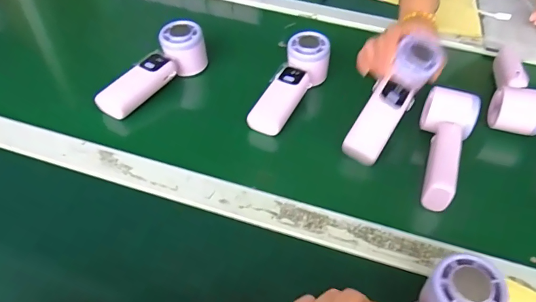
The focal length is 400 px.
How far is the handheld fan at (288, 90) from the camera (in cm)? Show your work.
Opposite edges: (321, 33), (265, 135)
Real size ≈ 15.1 cm
Apparent size = √((321 − 265)² + (135 − 33)²) = 116 px
Depth = focal length × real size ÷ apparent size = 400 × 15.1 ÷ 116 = 52.1 cm
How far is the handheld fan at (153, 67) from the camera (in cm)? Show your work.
Opposite edges: (200, 26), (112, 117)
Real size ≈ 16.6 cm
Apparent size = √((200 − 112)² + (117 − 26)²) = 127 px
Depth = focal length × real size ÷ apparent size = 400 × 16.6 ÷ 127 = 52.3 cm
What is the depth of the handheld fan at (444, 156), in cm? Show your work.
Opposite edges: (458, 90), (423, 206)
Real size ≈ 13.7 cm
Apparent size = √((458 − 423)² + (206 − 90)²) = 121 px
Depth = focal length × real size ÷ apparent size = 400 × 13.7 ÷ 121 = 45.3 cm
